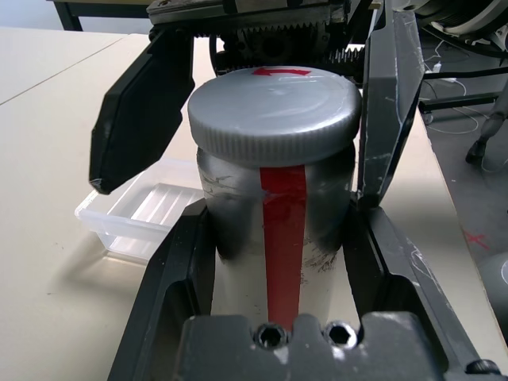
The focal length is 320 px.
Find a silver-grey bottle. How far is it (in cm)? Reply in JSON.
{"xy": [275, 198], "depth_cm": 8.6}
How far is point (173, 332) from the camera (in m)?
0.079
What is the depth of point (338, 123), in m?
0.081
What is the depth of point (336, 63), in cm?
14.5
